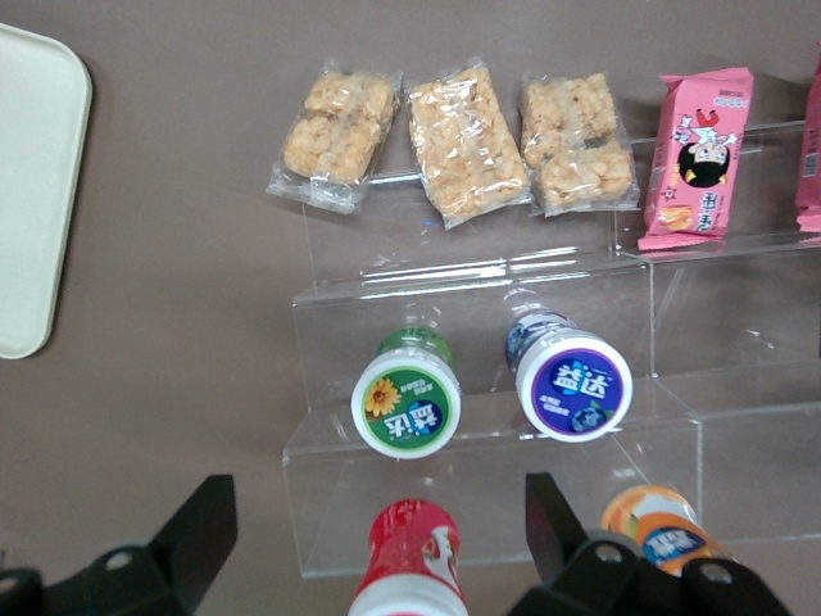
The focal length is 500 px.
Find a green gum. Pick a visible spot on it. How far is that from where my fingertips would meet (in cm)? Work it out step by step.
Where the fingertips would meet: at (385, 478), depth: about 15.5 cm
Green gum: at (406, 399), depth: about 24.9 cm
Forward = object depth - fingertip depth = 24.9 - 15.5 = 9.4 cm
Right of the fingertips: about 0.5 cm
Down from the fingertips: about -0.8 cm
Total distance = sqrt(forward^2 + right^2 + down^2) = sqrt(9.4^2 + 0.5^2 + (-0.8)^2) = 9.4 cm
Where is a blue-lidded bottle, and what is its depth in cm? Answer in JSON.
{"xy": [571, 383], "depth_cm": 24.3}
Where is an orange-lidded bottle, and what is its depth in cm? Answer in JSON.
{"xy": [658, 531], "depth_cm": 23.6}
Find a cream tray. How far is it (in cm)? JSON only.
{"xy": [32, 193], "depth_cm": 41.0}
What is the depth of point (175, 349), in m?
0.428
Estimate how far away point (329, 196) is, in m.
0.357
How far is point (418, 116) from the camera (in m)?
0.367
